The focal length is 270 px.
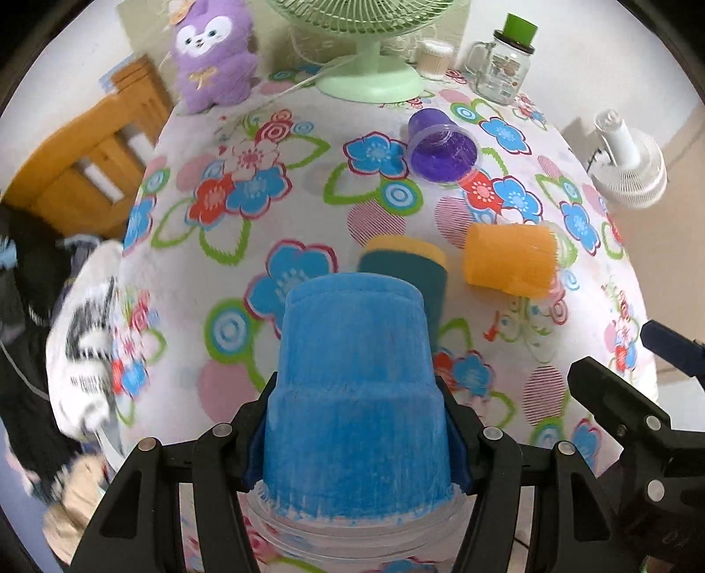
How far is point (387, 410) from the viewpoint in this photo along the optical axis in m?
0.070

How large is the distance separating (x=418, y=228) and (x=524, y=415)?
20.5cm

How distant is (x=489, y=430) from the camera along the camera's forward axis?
0.242 ft

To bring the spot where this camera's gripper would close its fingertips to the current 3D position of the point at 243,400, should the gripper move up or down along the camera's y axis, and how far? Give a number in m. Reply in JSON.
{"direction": "down", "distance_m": 0.043}

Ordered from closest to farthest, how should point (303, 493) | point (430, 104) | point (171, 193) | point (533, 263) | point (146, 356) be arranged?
1. point (303, 493)
2. point (533, 263)
3. point (146, 356)
4. point (171, 193)
5. point (430, 104)

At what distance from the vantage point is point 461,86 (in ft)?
1.113

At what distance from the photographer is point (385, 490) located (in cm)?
6.0

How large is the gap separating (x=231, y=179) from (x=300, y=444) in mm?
295

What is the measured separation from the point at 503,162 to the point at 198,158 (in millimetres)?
404

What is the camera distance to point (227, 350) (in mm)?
211

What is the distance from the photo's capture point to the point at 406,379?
0.254ft

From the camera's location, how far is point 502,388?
0.682 feet

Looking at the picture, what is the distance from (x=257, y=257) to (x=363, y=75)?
32.6cm

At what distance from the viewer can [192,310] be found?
220 mm

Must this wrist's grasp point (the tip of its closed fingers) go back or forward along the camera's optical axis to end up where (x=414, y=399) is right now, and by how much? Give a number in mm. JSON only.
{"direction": "back", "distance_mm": 56}

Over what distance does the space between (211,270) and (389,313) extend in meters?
0.213

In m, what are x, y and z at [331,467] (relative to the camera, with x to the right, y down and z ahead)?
(-0.006, 0.042, 0.062)

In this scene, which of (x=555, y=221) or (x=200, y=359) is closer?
(x=200, y=359)

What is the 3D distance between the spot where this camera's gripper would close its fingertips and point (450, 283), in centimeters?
14.5

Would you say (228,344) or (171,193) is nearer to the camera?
(228,344)

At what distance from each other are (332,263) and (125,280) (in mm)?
242

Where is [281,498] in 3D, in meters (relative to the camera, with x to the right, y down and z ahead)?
(-0.021, 0.055, 0.061)

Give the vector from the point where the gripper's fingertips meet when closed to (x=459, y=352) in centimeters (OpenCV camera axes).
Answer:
(8.9, 0.4, 8.6)

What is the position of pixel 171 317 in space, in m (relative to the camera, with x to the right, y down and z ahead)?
(-0.176, 0.010, 0.217)

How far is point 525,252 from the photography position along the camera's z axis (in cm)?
17.8

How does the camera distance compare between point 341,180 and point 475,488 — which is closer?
point 475,488

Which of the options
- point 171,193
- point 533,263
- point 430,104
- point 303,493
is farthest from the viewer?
point 430,104
